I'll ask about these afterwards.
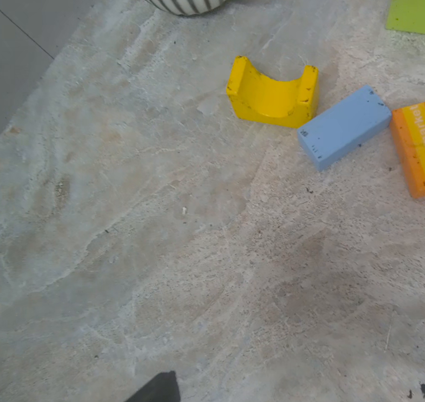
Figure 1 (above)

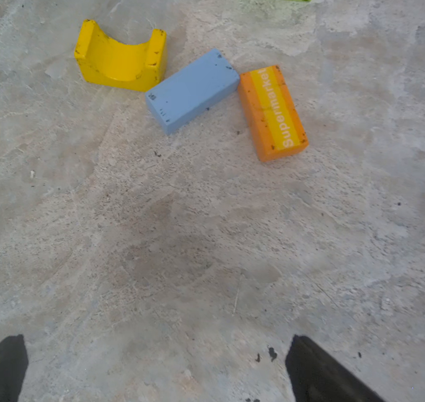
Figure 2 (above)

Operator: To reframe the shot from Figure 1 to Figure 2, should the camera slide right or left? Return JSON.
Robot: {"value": "right"}
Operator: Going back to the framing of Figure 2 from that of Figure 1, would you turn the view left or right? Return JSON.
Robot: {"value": "right"}
